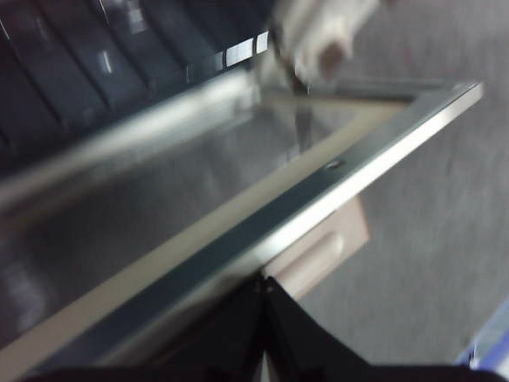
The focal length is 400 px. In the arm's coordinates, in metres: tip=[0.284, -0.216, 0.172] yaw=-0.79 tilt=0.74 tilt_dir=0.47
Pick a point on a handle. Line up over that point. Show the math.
Handle: at (318, 253)
Where the gripper would land: (201, 331)
Offset right in the image ≈ 0.025 m
Offset up in the image ≈ 0.021 m
Image right, in the arm's axes = (cos(yaw), sin(yaw)) = (cos(-0.79), sin(-0.79)) = (0.704, -0.710)
Image up, in the arm's axes = (-sin(yaw), cos(yaw)) = (0.710, 0.704)
Move = offset right * image right + offset up * image up = 0.025 * (0.704, -0.710) + 0.021 * (0.710, 0.704) = (0.033, -0.003) m
Goal = tip + move = (0.284, -0.216) + (0.033, -0.003) = (0.317, -0.219) m
Length of the move = sqrt(0.033^2 + (-0.003)^2) = 0.033 m
Lined up before moving (within 0.02 m)? 0.033 >= 0.02, so no
